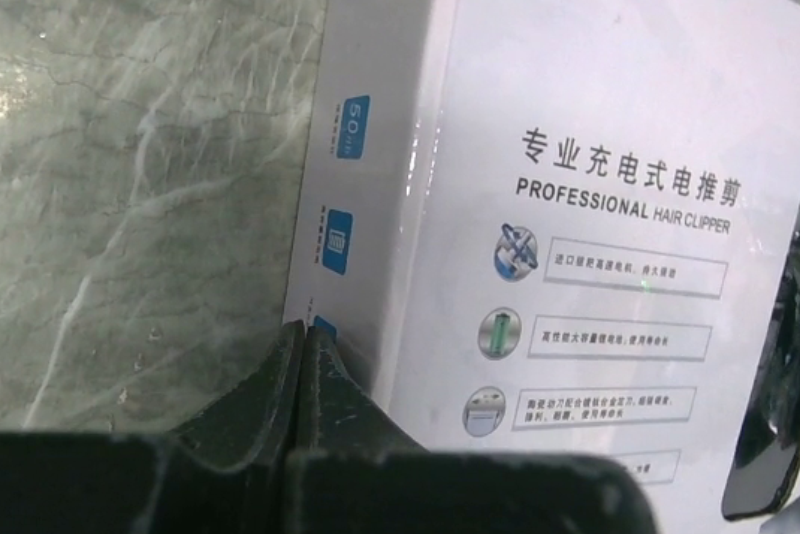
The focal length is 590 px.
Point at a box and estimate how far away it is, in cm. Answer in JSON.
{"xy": [562, 120], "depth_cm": 14.3}
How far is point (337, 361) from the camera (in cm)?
11.7
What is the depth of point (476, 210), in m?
0.137
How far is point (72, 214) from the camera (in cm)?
15.4
